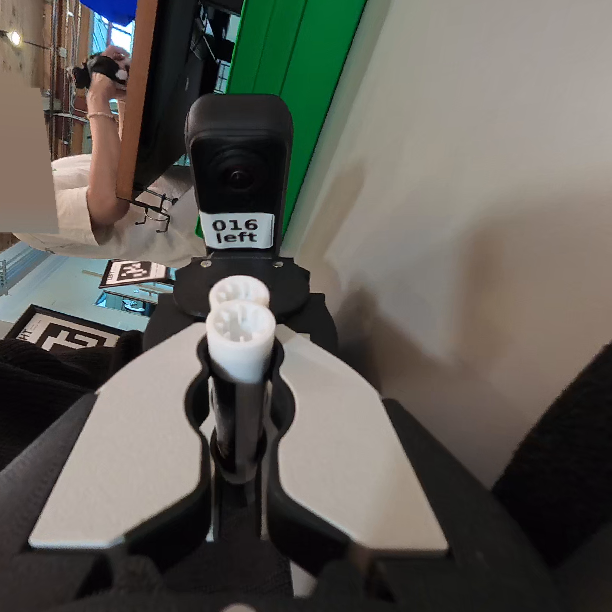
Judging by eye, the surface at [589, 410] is 8cm from the camera.
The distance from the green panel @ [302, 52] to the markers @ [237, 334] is 37cm.
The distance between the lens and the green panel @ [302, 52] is 40cm.
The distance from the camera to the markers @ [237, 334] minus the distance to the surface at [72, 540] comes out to 6cm.
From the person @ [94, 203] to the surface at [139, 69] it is 26cm.
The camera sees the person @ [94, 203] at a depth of 79cm.
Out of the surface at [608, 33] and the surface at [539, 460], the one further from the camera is the surface at [608, 33].
